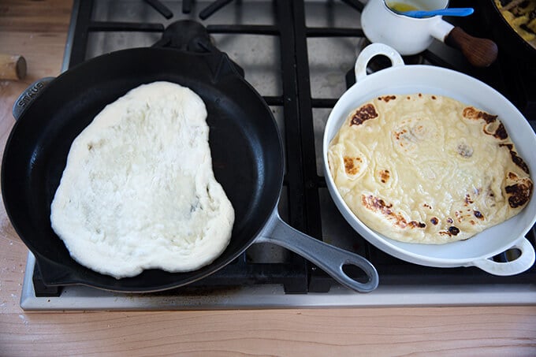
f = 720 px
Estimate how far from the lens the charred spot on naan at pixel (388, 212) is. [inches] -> 31.2
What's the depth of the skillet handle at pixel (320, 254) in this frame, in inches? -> 29.1
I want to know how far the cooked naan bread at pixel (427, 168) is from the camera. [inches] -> 32.9
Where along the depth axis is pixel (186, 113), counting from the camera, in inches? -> 33.5
